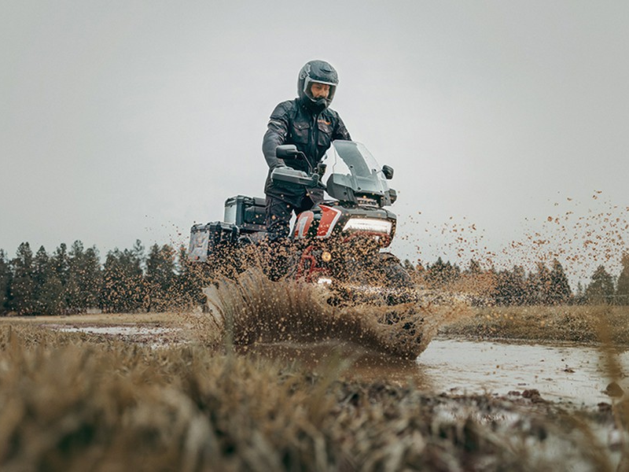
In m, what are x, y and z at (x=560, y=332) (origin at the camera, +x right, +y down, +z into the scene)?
(3.30, 1.29, 7.85)

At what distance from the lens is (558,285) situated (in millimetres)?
11678

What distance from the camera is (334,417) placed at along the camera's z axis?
180cm

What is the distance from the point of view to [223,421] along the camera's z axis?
4.90 ft

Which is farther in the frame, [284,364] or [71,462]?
[284,364]

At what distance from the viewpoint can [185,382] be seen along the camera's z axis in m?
2.06

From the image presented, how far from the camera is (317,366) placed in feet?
15.2

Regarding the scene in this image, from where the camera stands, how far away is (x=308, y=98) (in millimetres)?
7543

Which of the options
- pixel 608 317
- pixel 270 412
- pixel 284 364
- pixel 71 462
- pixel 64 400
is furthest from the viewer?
pixel 608 317

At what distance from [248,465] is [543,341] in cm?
710

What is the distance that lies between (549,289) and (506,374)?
8965mm

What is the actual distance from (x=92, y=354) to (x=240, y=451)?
1.48m

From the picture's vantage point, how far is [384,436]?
155 cm

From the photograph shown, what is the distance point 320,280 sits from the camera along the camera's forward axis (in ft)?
18.6

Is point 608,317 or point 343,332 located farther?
point 608,317

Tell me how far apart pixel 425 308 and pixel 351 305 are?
69 centimetres

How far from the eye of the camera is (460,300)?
18.0 ft

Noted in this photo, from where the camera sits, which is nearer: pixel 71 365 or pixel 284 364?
pixel 71 365

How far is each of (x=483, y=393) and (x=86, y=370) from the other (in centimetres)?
225

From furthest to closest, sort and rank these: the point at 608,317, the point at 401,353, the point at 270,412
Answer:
the point at 608,317 > the point at 401,353 > the point at 270,412

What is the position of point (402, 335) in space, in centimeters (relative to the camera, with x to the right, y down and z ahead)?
(84, 94, 554)

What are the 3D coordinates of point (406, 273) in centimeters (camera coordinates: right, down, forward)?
(89, 36, 564)

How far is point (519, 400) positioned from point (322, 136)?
5272 mm
